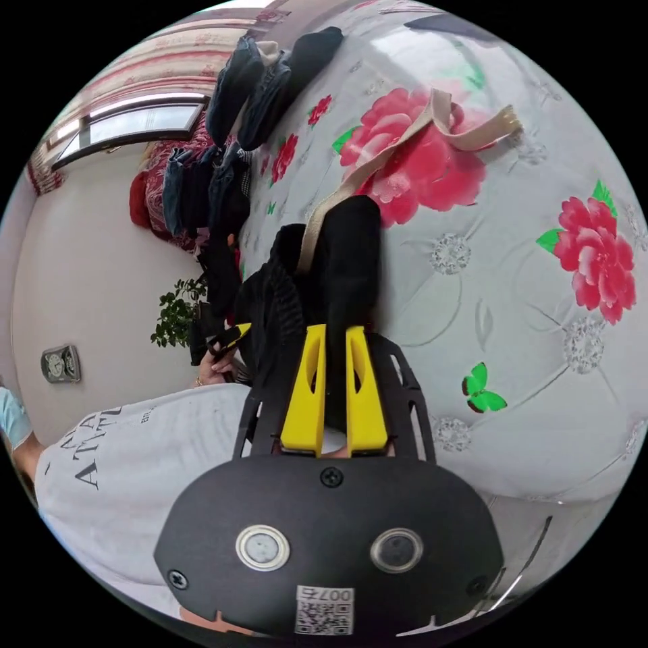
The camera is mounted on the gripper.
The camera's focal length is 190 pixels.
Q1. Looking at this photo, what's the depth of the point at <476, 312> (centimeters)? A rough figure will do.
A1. 10 cm.

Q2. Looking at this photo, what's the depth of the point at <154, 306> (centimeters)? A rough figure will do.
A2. 104 cm.

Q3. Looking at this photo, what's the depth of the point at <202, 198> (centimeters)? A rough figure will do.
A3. 55 cm.

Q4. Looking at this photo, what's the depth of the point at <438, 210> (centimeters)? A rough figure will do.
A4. 11 cm.

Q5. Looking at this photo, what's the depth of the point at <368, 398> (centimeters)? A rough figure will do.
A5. 7 cm.

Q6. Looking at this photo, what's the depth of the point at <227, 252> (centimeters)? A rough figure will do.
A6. 68 cm.

